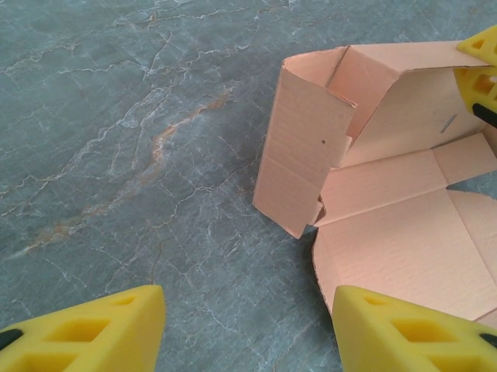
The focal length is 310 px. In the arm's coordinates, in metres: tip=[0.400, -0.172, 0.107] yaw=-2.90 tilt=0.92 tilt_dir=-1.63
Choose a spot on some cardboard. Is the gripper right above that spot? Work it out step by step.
Cardboard: at (371, 132)
Spot straight below the gripper: (191, 308)
Offset right in the image ≈ 0.112 m
Offset up in the image ≈ 0.117 m
Image right, in the arm's axes = (cos(yaw), sin(yaw)) = (cos(-2.90), sin(-2.90)) = (-0.971, -0.239)
Image up, in the arm's axes = (-sin(yaw), cos(yaw)) = (0.239, -0.971)
Move = offset right × image right + offset up × image up = 0.112 × (-0.971, -0.239) + 0.117 × (0.239, -0.971) = (-0.081, -0.140) m
New position = tip + move = (0.400, -0.172) + (-0.081, -0.140) = (0.319, -0.312) m
Length of the move = √((-0.081)² + (-0.140)²) = 0.162 m
Lined up (within 0.02 m)? 0.162 ≥ 0.02, so no
